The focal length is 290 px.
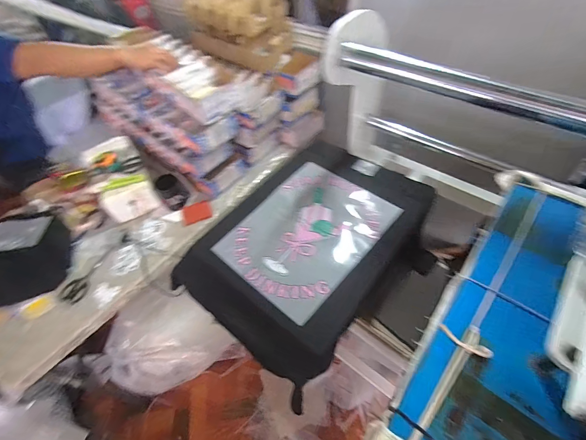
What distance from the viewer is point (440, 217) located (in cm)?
79.8

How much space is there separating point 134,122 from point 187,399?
1160 mm

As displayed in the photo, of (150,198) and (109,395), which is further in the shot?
(109,395)

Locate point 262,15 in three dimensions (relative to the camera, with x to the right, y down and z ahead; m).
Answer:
(-0.099, -0.657, 0.944)

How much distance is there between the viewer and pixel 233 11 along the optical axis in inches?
37.61

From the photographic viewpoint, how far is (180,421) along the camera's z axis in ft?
4.12

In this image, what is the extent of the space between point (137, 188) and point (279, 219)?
0.49 meters

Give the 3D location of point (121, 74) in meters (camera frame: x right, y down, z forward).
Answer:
(-0.604, -0.515, 1.036)

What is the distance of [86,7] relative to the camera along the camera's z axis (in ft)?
4.42

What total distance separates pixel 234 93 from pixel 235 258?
527mm

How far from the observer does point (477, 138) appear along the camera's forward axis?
87.0cm

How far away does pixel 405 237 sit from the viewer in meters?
0.68

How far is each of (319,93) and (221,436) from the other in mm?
1412

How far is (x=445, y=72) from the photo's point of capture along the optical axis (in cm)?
63.3

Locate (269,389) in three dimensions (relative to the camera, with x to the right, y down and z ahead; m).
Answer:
(-0.100, 0.732, 1.269)

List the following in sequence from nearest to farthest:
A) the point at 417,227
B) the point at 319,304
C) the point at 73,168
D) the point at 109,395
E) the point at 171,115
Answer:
1. the point at 319,304
2. the point at 417,227
3. the point at 171,115
4. the point at 73,168
5. the point at 109,395

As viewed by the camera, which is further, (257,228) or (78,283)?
(78,283)

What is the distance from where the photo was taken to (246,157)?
1.03m

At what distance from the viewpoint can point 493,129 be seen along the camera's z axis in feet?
2.74

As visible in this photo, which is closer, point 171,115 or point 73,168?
point 171,115

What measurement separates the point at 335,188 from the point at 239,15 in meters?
0.67

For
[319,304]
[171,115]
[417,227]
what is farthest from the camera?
[171,115]

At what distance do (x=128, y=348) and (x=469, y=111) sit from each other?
1.24 m
